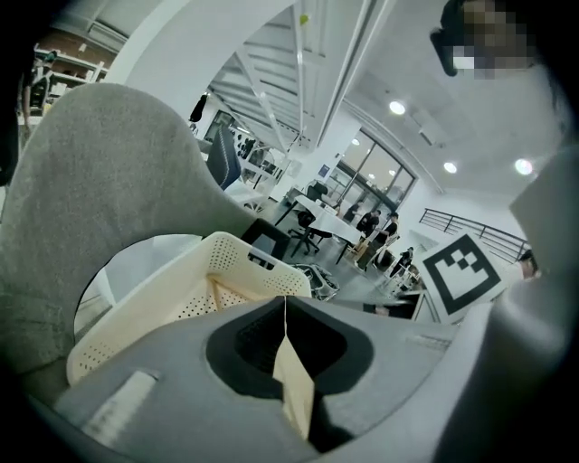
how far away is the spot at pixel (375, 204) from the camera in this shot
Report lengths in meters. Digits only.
5.10
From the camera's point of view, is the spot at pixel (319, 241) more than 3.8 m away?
no
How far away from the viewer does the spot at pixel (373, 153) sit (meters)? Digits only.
4.51
